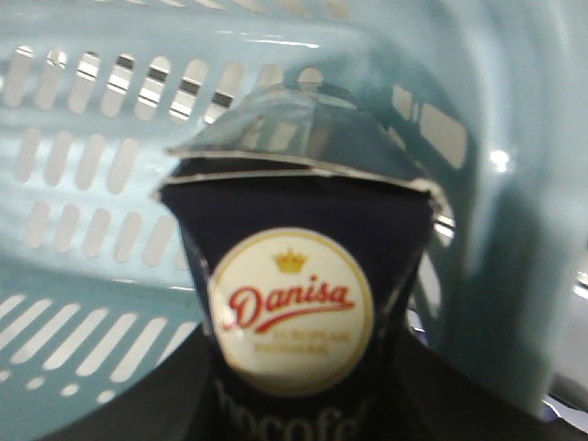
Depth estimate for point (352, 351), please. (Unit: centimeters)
about 7.2 centimeters
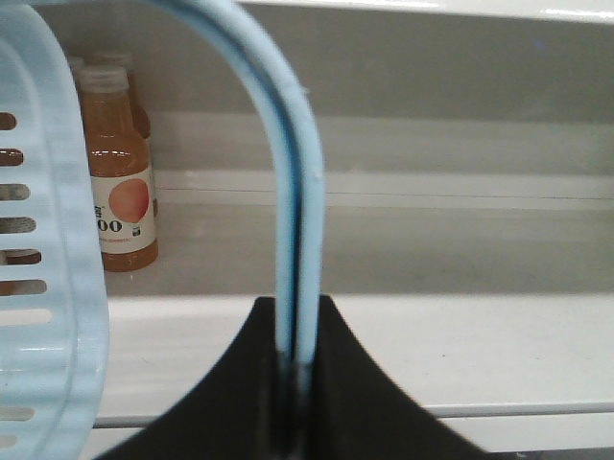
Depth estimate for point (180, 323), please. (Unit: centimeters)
about 43.4 centimeters
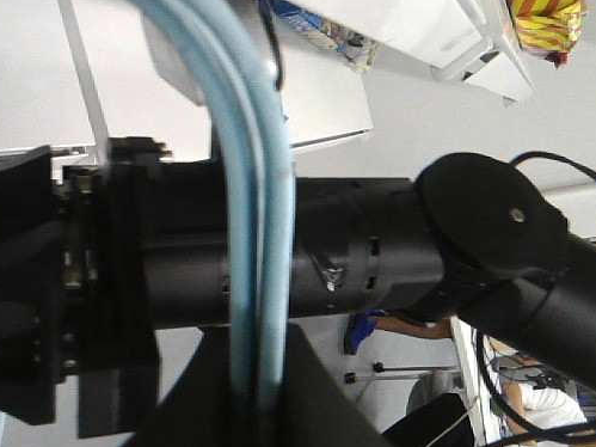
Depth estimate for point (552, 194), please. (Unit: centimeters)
about 129.2 centimeters
